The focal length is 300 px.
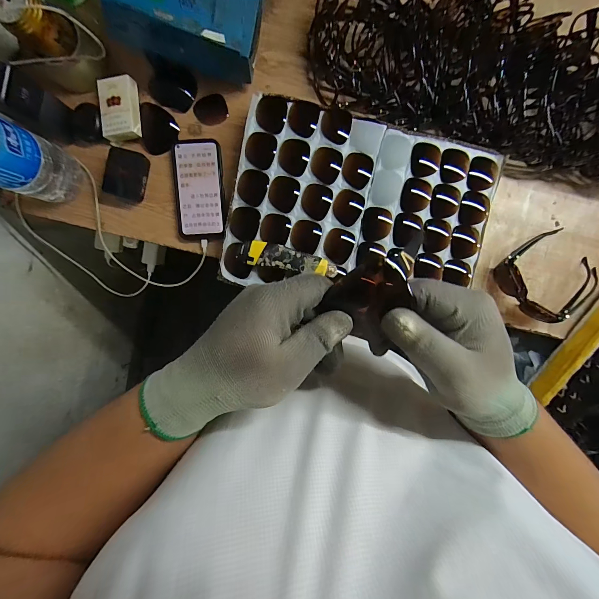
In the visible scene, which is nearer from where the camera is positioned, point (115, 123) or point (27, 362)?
point (115, 123)

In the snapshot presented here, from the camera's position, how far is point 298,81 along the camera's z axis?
52.3 cm

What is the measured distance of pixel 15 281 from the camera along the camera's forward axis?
23.77 inches

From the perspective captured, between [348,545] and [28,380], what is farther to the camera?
[28,380]

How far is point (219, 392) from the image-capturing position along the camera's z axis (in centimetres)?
19.4

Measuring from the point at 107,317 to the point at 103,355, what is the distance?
133 mm

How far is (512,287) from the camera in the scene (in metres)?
0.540

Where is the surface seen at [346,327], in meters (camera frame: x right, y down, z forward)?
(0.033, 0.020, 0.216)

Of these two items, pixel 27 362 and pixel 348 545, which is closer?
pixel 348 545

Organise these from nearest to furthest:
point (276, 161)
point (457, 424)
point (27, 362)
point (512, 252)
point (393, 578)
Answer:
point (393, 578), point (457, 424), point (276, 161), point (512, 252), point (27, 362)

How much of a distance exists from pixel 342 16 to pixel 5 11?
46.1 cm

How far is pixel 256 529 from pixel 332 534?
0.043 m

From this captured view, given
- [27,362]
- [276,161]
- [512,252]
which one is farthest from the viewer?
[27,362]

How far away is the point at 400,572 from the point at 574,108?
0.652 m

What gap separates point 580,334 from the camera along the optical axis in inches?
21.87

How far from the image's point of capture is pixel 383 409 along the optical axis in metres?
0.269

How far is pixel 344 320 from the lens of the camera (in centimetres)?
21.5

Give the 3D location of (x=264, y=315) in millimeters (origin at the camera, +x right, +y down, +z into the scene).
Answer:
(-23, 10, 198)

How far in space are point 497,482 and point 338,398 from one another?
125 millimetres

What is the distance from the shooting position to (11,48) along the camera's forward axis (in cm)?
47.2

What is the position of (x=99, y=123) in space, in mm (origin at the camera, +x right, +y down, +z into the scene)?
(-334, -293, 507)

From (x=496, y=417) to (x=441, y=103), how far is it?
48.5 cm

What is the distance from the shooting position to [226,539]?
0.164 meters
